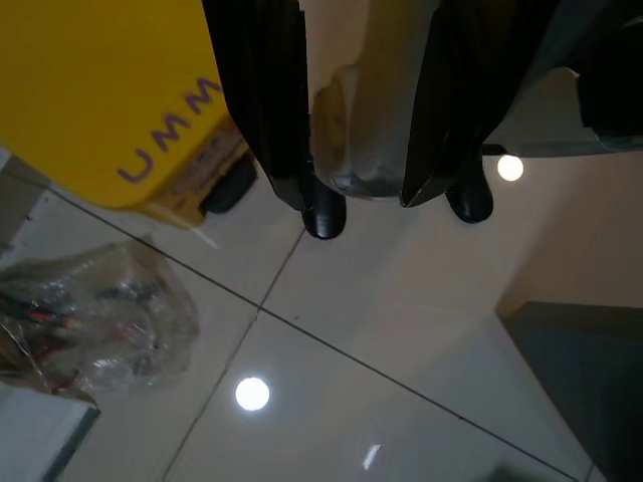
The point at (344,217) is at a depth of 616mm.
The z-distance from the camera to the point at (281,222) is 629mm.
The distance of the plastic bag located at (99,321) from the point at (344,217) is about 371mm.
Comparing the plastic bag located at (99,321) with the point at (425,346), the nearer to the camera is the plastic bag located at (99,321).
The picture puts the point at (33,300) at a depth of 516mm.
